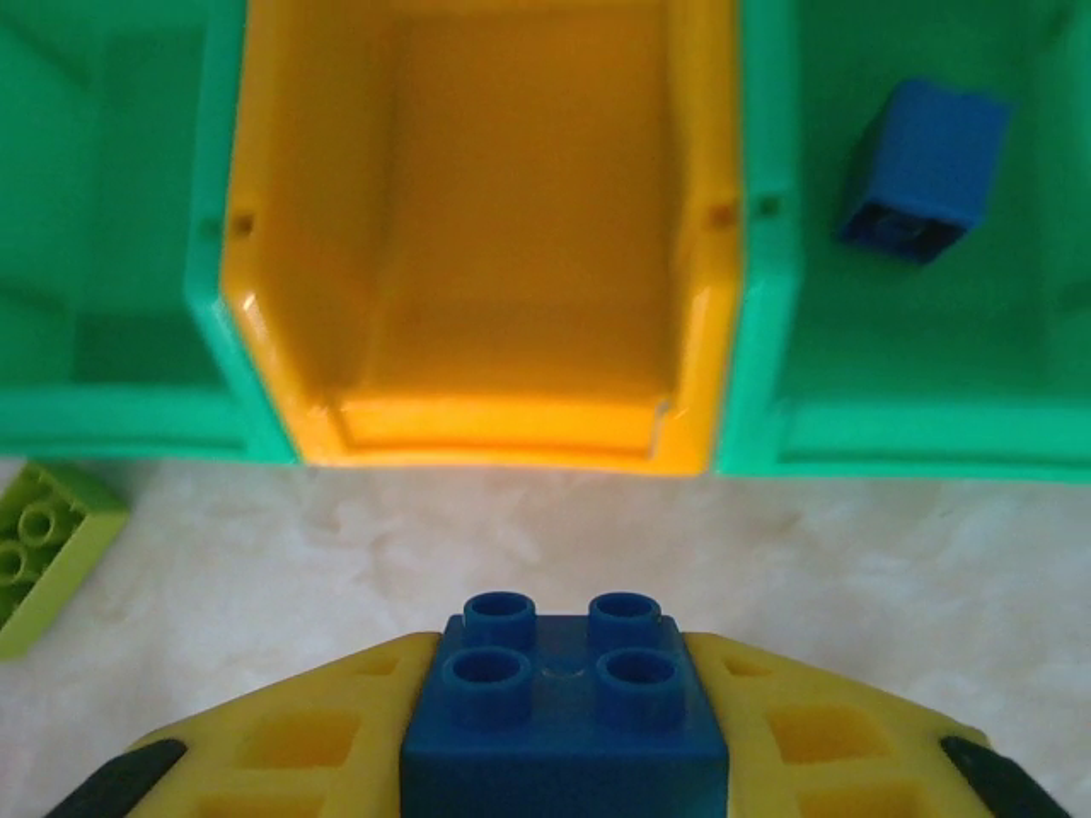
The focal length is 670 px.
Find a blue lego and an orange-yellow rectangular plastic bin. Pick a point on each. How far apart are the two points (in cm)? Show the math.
Blue lego: at (588, 720), depth: about 6.7 cm
Orange-yellow rectangular plastic bin: at (483, 264), depth: about 23.1 cm
Offset in the image plane: about 8.7 cm
Depth offset = 23.1 - 6.7 = 16.4 cm
Distance = sqrt(offset in the image plane^2 + depth offset^2) = sqrt(8.7^2 + 16.4^2) = 18.6 cm
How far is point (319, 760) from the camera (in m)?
0.062
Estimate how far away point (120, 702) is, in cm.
23.4
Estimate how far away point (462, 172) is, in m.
0.235
